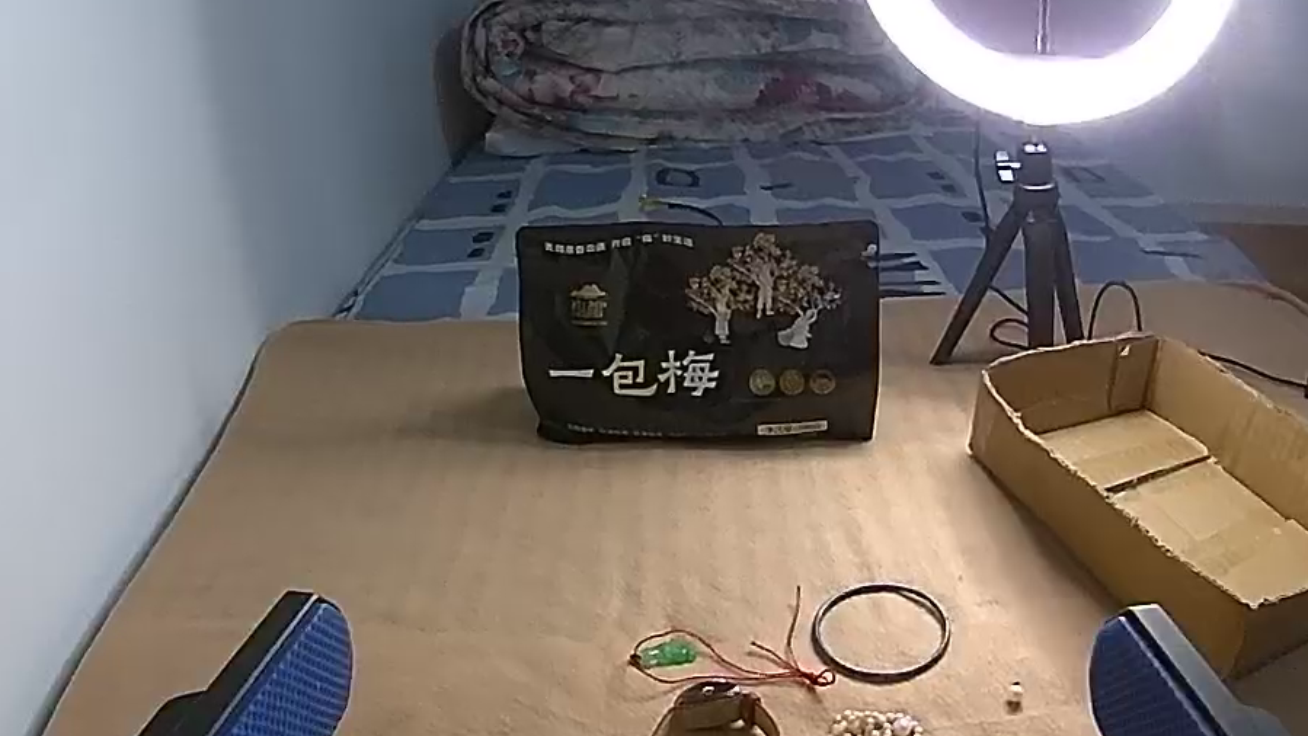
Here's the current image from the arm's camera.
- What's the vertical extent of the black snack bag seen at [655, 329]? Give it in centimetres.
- 13.0 centimeters.
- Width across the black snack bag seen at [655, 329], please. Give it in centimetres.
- 13.9 centimeters.
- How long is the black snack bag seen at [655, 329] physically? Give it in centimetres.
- 23.1 centimeters.
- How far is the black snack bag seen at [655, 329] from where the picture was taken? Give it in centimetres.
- 57.5 centimeters.
